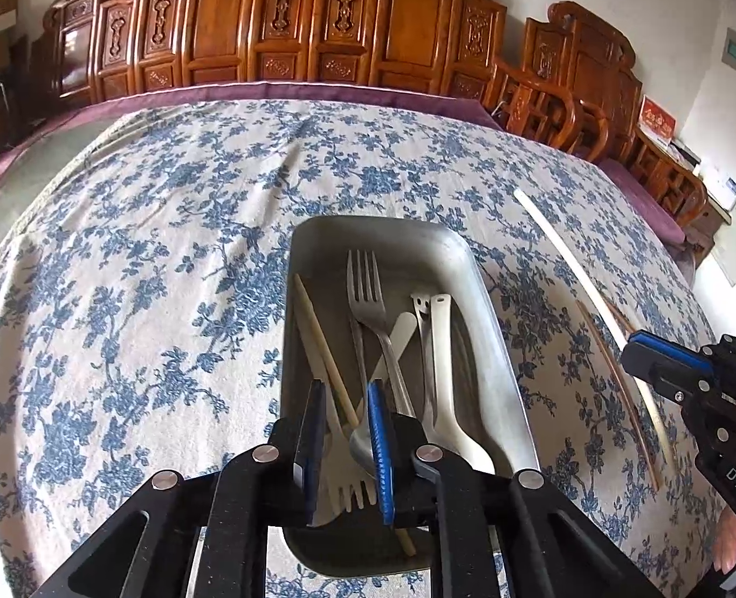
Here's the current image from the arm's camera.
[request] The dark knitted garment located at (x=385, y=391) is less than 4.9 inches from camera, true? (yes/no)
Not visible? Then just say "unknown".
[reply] unknown
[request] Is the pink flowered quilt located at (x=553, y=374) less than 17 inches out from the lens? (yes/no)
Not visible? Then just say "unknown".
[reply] unknown
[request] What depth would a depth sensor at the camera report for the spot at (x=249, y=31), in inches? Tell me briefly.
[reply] 32.7 inches.
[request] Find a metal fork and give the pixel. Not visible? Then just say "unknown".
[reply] (x=365, y=286)
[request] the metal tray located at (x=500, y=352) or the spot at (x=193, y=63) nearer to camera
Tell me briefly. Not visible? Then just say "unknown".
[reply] It's the metal tray located at (x=500, y=352).
